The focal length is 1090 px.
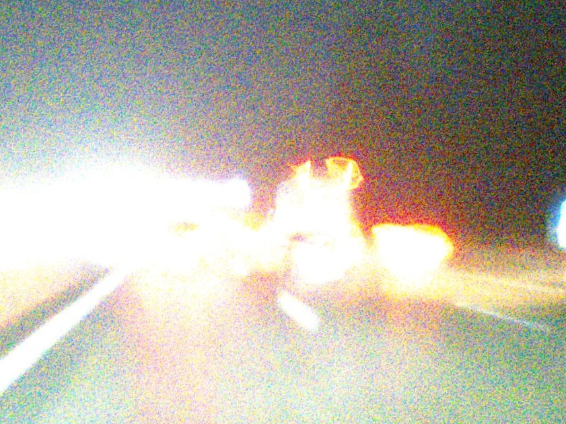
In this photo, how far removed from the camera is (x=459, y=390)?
10.3m

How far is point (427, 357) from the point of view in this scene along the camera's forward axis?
12.8 meters

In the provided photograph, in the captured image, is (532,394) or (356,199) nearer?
(532,394)

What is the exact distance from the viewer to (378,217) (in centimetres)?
5727

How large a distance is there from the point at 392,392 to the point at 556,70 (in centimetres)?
3262

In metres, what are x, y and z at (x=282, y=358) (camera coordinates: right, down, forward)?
(-0.01, 1.62, 12.56)

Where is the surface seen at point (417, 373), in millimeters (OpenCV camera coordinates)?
(1361, 1574, 11151)

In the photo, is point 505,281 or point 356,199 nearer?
point 505,281

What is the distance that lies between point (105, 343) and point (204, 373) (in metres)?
3.12

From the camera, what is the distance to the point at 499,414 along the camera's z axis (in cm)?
913

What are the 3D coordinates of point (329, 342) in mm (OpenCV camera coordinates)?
(611, 1643, 14405)

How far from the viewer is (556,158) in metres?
41.1

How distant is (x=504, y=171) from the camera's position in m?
41.4

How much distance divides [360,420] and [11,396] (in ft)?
10.5

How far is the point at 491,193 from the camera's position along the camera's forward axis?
41500 mm

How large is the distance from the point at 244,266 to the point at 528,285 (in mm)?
16098

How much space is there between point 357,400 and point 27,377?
3337 mm

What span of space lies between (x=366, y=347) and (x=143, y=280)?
15035 millimetres

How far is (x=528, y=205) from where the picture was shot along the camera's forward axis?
41355 mm

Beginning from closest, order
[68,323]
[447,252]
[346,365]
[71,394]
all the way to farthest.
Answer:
[71,394] < [346,365] < [68,323] < [447,252]

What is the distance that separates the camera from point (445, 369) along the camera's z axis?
11.9m

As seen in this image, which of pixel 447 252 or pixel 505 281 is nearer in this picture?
pixel 447 252

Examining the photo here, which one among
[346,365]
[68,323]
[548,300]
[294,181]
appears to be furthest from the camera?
[294,181]
